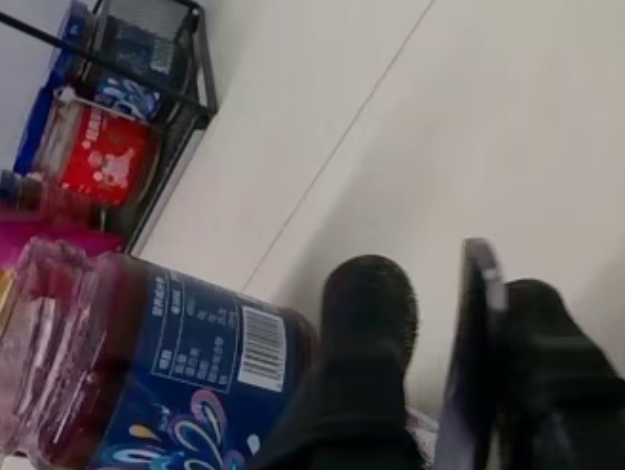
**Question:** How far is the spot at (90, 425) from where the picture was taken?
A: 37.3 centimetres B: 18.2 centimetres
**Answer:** B

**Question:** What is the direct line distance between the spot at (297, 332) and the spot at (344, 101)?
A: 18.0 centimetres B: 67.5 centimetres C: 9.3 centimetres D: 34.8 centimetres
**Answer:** C

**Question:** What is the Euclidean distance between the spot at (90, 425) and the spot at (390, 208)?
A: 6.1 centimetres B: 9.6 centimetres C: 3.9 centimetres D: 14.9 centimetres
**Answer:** B

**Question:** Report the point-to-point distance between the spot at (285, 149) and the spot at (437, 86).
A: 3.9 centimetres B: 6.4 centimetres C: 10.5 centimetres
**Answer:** C

